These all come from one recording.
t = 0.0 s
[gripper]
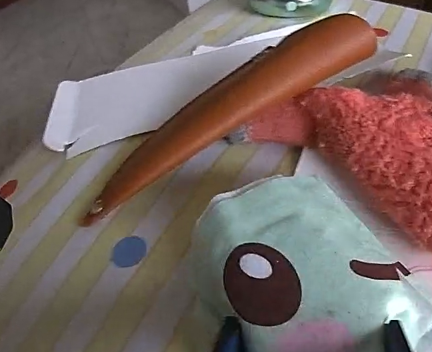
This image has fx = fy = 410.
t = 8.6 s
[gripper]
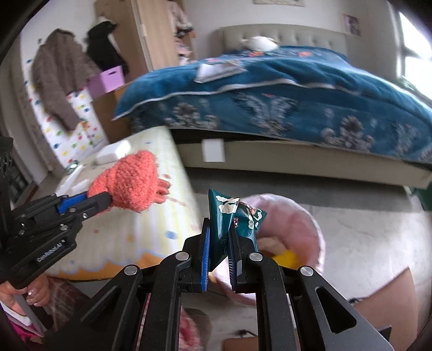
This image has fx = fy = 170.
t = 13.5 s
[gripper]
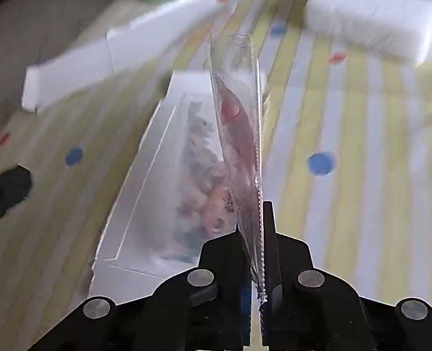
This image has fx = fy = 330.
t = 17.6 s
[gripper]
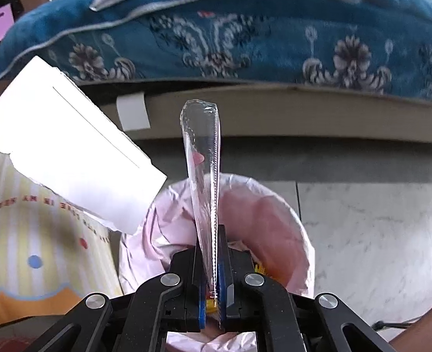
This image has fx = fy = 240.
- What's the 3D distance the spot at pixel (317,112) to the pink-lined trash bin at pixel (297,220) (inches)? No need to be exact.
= 14
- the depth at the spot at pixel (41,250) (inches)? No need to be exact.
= 7
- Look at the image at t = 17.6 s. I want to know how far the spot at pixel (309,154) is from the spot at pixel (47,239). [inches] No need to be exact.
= 30
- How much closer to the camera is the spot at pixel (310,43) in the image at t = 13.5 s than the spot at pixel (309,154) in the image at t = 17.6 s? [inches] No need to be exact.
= 21
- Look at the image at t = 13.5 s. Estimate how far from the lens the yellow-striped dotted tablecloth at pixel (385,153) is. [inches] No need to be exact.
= 7
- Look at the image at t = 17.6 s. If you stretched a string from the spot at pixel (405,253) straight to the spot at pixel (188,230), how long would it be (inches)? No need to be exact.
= 24
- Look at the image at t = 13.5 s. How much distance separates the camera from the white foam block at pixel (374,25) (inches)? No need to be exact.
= 8
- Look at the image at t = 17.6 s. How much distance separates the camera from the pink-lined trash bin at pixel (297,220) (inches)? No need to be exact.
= 12
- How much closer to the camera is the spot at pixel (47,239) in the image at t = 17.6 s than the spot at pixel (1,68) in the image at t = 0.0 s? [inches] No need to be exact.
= 52
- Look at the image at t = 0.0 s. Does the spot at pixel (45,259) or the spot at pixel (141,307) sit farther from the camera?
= spot at pixel (45,259)
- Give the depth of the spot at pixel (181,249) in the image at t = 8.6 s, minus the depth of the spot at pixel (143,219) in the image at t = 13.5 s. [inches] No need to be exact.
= 2
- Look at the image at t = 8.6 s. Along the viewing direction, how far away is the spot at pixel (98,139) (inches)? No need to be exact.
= 55
